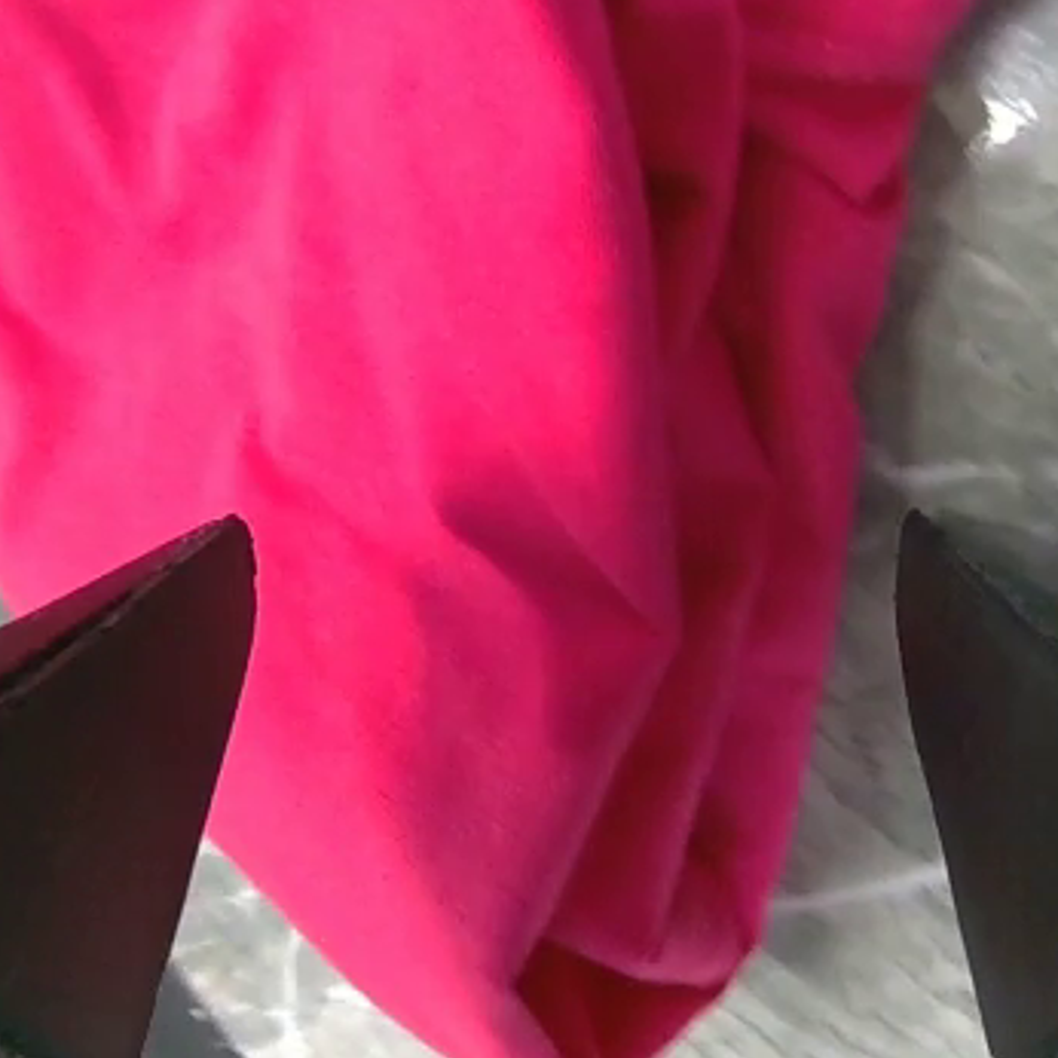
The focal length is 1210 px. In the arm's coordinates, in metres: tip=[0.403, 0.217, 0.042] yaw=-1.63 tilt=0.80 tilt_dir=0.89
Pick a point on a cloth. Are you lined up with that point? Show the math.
Cloth: pixel (377, 90)
Where the gripper would land if lowered vertically: (571, 546)
Gap right in the picture ≈ -0.020 m
Gap up in the picture ≈ 0.054 m
Picture right, in the arm's axes = (cos(yaw), sin(yaw)) = (cos(-1.63), sin(-1.63)) = (-0.059, -0.998)
Picture up, in the arm's axes = (-sin(yaw), cos(yaw)) = (0.998, -0.059)
Move = gap right × picture right + gap up × picture up = -0.020 × (-0.059, -0.998) + 0.054 × (0.998, -0.059) = (0.055, 0.017) m
New position = tip + move = (0.403, 0.217) + (0.055, 0.017) = (0.458, 0.234) m
Length of the move = √(0.055² + 0.017²) = 0.058 m
Lined up (within 0.02 m)? 0.058 ≥ 0.02, so no
